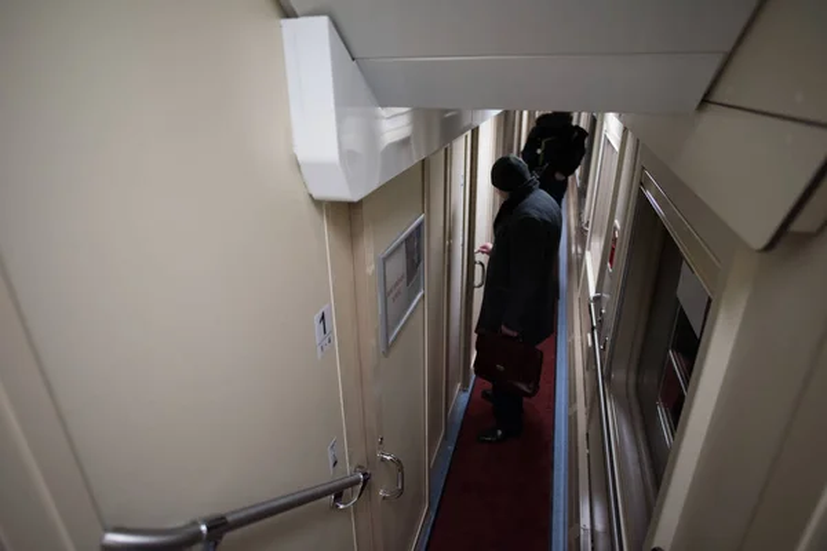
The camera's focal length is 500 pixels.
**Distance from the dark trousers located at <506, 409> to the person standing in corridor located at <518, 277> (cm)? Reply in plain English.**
It's about 105.8 cm.

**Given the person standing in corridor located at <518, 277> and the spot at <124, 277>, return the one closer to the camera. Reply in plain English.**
That would be the spot at <124, 277>.

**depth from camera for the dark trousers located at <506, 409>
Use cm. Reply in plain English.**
Depth: 323.6 cm.

